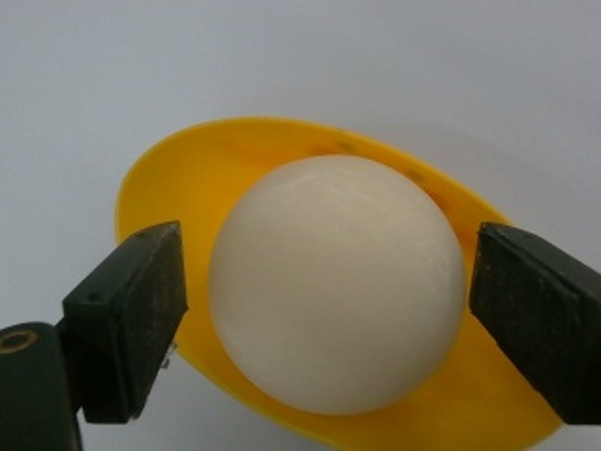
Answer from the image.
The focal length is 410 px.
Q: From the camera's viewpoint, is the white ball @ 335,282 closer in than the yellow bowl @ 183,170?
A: yes
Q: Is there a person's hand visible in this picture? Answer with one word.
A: No
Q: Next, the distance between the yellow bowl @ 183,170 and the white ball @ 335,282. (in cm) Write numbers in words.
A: seven centimetres
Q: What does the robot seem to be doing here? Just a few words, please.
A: Picking up or placing a ball
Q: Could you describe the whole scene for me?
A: A smooth, off-white ball sits in a yellow, oval-shaped dish on a plain pale surface. Dark gripper fingers reach in from the left and right, on either side of the ball.
